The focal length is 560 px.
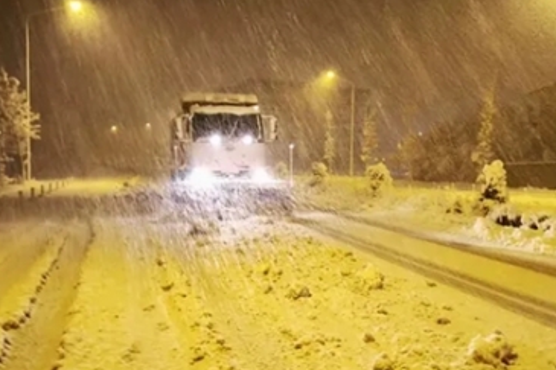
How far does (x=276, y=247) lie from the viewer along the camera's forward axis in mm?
12697

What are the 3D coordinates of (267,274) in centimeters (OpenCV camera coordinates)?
(-18, 164, 1013)

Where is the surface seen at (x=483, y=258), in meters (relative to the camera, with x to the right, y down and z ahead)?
(4.48, 1.59, 11.72)

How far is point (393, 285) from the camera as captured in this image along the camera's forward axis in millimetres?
9137

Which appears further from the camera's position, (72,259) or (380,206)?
(380,206)

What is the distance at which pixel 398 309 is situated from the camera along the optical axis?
7.86 metres

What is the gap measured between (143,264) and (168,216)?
8.12m

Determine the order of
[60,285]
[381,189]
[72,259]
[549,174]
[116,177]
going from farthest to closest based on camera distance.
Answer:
[116,177]
[549,174]
[381,189]
[72,259]
[60,285]

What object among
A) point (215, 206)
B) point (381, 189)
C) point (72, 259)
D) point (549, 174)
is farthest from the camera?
point (549, 174)

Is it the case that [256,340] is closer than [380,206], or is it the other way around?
[256,340]

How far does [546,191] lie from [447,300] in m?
21.9

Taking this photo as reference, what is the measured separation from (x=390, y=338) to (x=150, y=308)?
12.3ft

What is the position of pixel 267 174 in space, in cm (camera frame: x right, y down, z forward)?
(-40, -42, 2268)

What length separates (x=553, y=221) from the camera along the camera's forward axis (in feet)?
44.6

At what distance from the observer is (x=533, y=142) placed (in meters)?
44.4

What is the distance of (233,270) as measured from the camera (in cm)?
1065

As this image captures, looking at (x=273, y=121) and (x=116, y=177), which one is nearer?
(x=273, y=121)

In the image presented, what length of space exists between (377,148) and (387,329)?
62317mm

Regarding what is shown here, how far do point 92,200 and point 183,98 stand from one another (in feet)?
27.0

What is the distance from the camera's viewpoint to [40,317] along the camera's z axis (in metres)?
8.41

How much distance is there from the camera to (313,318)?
7709mm

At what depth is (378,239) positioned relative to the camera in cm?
1431

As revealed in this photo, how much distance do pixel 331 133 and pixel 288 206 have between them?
53915 mm
